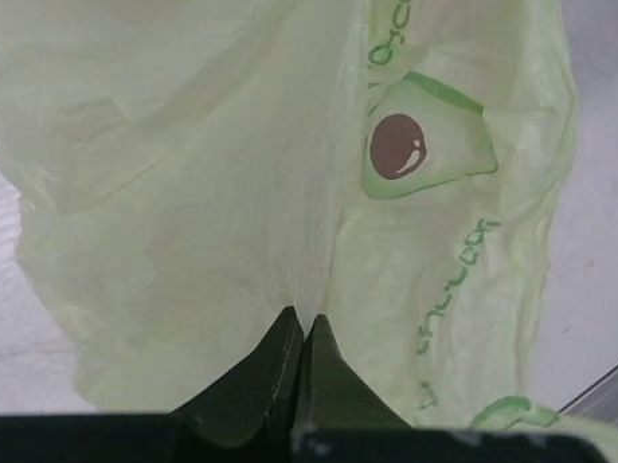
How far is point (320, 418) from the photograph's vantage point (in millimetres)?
75

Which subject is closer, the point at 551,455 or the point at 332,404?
the point at 551,455

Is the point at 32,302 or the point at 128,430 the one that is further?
the point at 32,302

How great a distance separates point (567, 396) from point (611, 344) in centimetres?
5.9

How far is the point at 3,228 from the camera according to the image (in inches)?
11.29

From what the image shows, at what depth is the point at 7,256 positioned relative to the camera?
0.288 meters

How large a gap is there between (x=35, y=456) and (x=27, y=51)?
29.7 centimetres

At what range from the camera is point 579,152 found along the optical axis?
403 mm

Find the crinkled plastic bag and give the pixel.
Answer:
(231,149)

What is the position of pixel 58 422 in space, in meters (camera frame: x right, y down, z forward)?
(-0.016, 0.012, 0.033)

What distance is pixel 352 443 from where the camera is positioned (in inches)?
1.23

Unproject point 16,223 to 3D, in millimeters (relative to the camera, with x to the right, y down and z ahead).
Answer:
(-158, -4, 289)

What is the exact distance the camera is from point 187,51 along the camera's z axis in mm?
283

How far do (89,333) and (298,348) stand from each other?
21.6 centimetres

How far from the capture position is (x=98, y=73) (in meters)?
0.283

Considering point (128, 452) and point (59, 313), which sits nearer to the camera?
point (128, 452)

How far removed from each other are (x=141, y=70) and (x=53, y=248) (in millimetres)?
105

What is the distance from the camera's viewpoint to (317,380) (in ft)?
0.300
